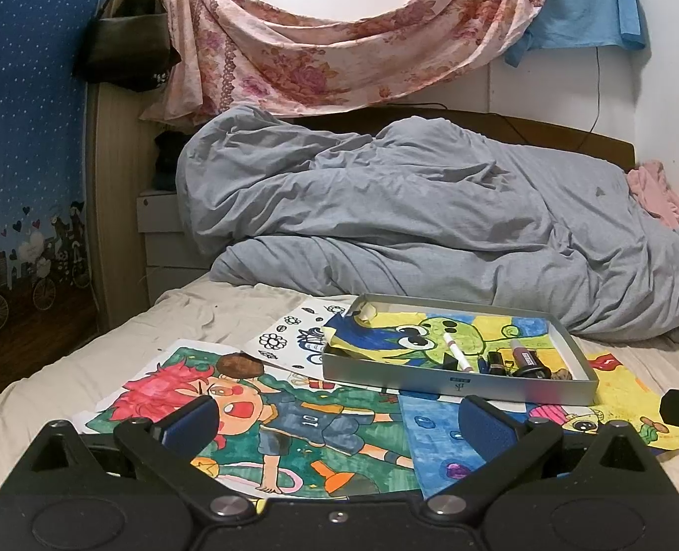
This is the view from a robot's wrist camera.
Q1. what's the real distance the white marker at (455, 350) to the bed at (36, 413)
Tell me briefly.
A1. It comes to 54.9 cm.

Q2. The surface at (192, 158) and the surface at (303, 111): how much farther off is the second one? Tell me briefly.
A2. The surface at (303, 111) is farther by 35.8 cm.

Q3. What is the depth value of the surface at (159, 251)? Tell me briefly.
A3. Roughly 122.6 cm from the viewpoint.

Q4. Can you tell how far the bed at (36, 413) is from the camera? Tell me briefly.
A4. It's roughly 29.6 cm from the lens.

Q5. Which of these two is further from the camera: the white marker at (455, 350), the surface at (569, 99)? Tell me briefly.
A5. The surface at (569, 99) is further away.

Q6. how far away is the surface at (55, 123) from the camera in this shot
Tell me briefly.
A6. 75.0 cm.

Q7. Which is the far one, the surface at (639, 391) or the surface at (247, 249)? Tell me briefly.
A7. Probably the surface at (247, 249).

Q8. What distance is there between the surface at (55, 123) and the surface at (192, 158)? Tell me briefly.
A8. 45.6 cm

